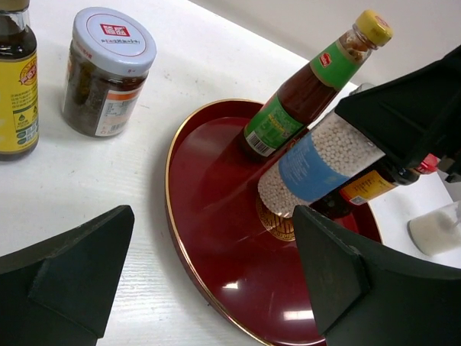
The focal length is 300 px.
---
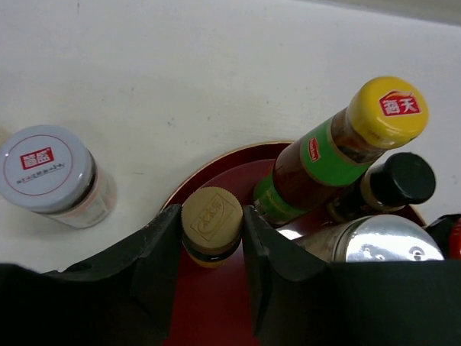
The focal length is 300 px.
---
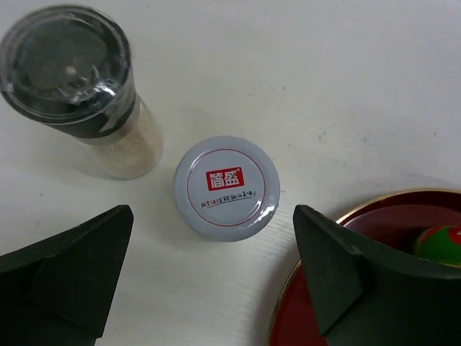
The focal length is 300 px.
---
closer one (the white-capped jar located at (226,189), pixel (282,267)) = white-capped jar located at (226,189)
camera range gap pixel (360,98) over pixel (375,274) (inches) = 8.9
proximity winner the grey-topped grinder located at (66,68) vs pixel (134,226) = grey-topped grinder located at (66,68)
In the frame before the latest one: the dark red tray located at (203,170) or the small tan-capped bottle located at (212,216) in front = small tan-capped bottle
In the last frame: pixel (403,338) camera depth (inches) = 2.5
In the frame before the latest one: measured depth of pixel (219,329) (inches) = 10.5
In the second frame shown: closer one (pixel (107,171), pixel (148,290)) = pixel (148,290)
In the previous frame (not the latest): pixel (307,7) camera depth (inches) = 16.3
